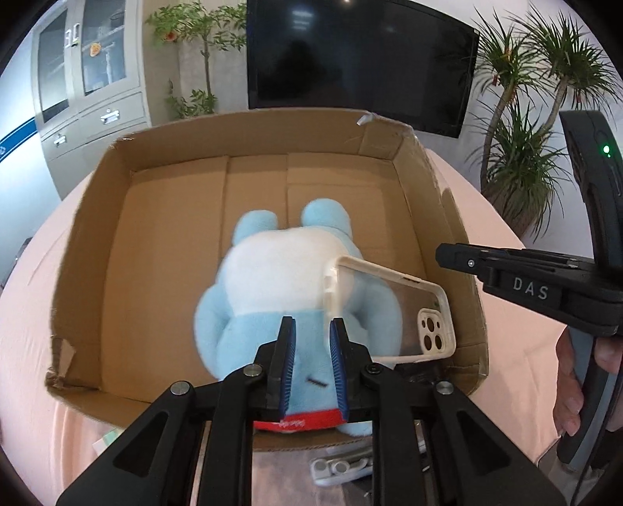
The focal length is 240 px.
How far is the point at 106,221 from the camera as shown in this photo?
0.224m

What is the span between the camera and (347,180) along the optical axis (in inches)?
11.86

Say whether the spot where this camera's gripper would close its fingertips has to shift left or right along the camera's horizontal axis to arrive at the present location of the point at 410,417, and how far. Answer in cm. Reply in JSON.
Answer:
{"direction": "right", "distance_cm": 2.9}

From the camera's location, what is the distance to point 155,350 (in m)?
0.194

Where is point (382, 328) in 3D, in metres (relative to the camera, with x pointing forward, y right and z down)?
(0.158, 0.052, 0.052)

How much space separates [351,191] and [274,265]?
0.180 meters

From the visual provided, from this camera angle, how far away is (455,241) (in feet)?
0.651

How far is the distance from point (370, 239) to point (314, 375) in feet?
0.586

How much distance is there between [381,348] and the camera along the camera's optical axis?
0.151 metres

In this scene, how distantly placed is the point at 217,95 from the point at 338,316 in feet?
4.046

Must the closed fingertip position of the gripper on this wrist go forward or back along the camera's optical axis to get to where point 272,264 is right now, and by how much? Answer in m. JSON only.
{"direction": "forward", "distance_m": 0.029}

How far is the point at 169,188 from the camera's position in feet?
0.897

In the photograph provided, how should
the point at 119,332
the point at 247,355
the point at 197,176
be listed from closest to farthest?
1. the point at 247,355
2. the point at 119,332
3. the point at 197,176

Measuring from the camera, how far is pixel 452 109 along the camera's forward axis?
2.704 feet

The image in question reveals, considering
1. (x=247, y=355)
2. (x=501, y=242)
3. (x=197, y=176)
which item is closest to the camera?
(x=247, y=355)

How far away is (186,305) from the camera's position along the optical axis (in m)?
0.218

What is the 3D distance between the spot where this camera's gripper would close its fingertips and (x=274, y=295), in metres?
0.030

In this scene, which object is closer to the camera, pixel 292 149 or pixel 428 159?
pixel 428 159

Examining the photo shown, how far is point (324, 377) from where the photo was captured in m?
0.126

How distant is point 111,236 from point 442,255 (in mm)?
360

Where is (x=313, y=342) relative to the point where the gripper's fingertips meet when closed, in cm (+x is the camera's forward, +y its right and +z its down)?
(0.3, 0.3, 1.6)

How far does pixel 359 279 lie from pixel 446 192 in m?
0.143

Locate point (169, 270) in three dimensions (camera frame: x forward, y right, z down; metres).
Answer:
(0.231, -0.154, 0.016)

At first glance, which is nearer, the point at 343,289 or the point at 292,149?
the point at 343,289

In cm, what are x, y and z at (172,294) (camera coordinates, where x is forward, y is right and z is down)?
(22.0, -14.5, 4.1)

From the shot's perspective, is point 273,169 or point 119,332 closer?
point 119,332

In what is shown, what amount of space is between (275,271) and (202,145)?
0.775ft
